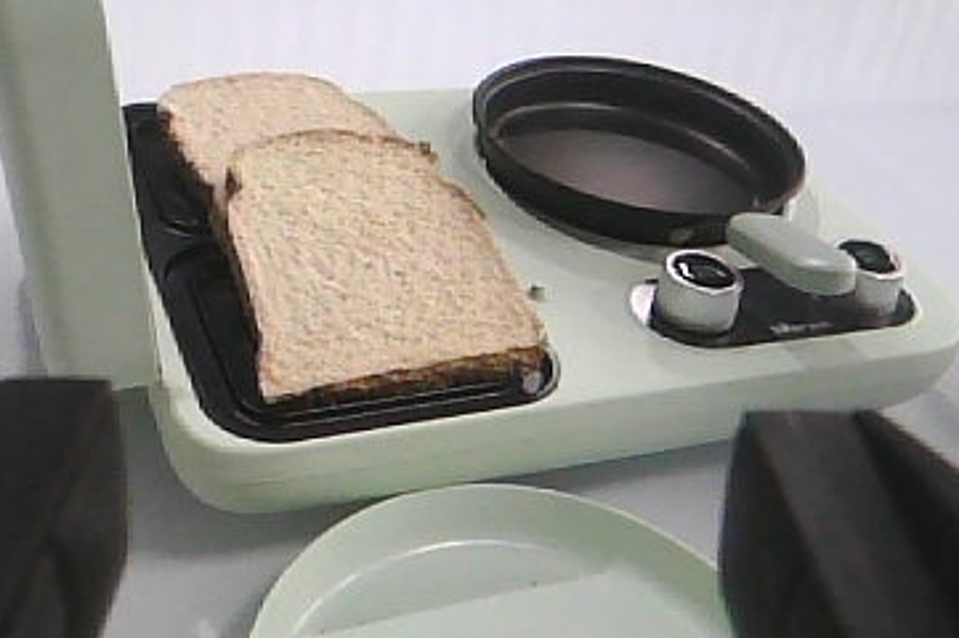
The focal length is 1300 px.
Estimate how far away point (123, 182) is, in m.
0.359
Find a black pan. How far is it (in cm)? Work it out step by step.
Location: (628, 152)
Edges: (474, 112), (796, 193)
Apparent span = √((796 − 474)² + (193 − 112)²) = 332 px
True span ≈ 15.6 cm
Depth = focal length × true span ÷ apparent span = 1300 × 15.6 ÷ 332 = 61.1 cm
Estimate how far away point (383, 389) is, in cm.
46.2
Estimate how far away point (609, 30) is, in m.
0.965
